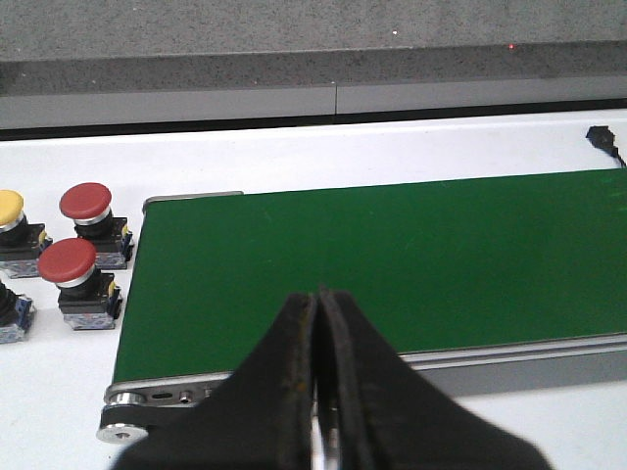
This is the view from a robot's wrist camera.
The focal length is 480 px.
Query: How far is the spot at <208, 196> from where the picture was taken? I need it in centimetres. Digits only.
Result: 38.6
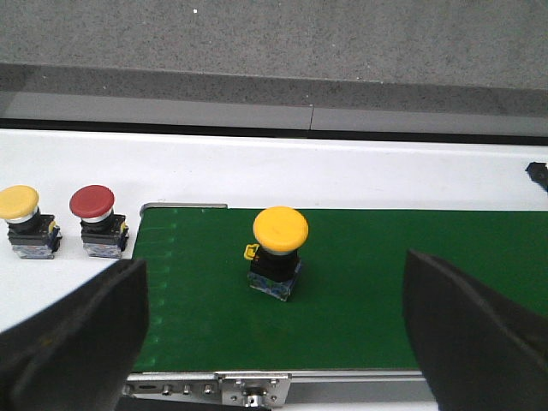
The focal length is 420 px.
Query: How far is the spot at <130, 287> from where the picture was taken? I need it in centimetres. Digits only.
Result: 9.6
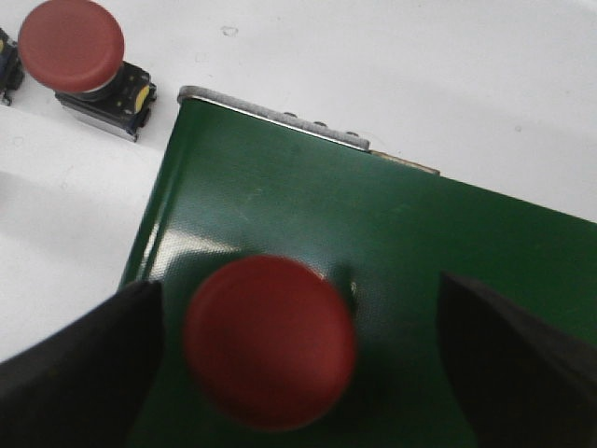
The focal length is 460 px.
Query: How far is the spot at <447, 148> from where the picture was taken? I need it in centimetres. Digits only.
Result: 27.0
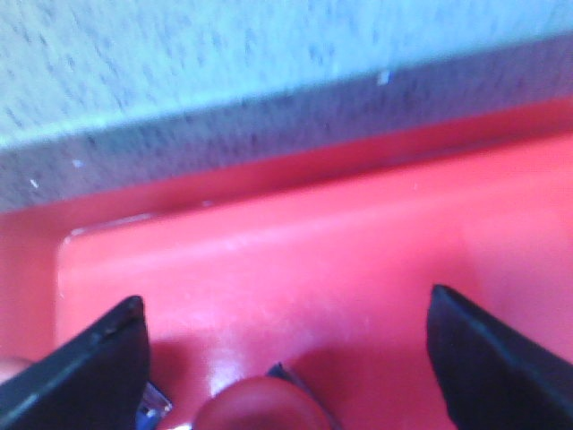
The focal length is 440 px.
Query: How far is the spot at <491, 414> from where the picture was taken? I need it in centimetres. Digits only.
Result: 8.5
